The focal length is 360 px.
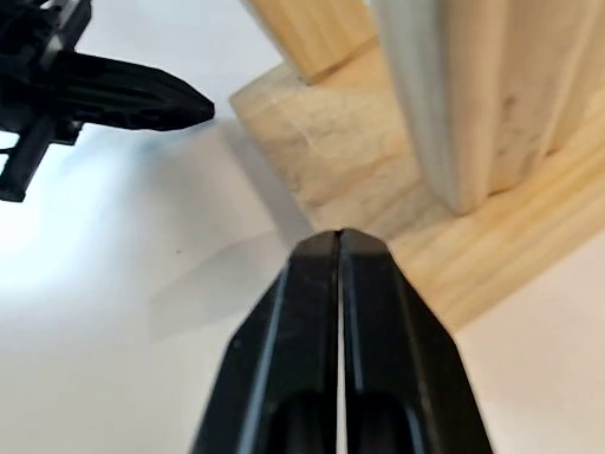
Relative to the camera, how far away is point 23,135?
0.610 feet

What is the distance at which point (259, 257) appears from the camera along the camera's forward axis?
146mm

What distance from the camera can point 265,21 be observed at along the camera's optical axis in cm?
15.6

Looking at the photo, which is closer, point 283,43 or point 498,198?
point 498,198

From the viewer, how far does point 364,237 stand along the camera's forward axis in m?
0.090

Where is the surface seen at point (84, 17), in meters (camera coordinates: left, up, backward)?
(0.120, 0.116, -0.207)

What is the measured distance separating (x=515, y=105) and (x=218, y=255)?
0.398ft

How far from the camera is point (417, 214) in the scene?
125 mm

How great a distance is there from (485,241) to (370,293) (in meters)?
0.064

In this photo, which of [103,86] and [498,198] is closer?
[498,198]

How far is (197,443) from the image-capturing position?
0.054 metres

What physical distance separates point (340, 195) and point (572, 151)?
8.2 centimetres

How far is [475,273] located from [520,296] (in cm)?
1.3

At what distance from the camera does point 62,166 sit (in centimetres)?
25.0

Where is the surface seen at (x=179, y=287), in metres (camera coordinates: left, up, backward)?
(0.052, -0.026, -0.156)

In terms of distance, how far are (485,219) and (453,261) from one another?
19mm

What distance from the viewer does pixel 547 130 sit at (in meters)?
0.099

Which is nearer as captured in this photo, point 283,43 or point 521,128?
point 521,128

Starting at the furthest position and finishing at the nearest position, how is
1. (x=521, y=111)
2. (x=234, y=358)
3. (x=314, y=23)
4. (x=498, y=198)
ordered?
1. (x=314, y=23)
2. (x=498, y=198)
3. (x=521, y=111)
4. (x=234, y=358)

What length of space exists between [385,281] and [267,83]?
6.44 inches

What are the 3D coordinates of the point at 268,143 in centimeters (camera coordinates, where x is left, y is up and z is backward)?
(1.6, 4.0, -17.5)

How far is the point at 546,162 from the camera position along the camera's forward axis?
0.117 metres

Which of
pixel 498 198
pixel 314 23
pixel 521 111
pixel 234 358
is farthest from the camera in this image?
pixel 314 23
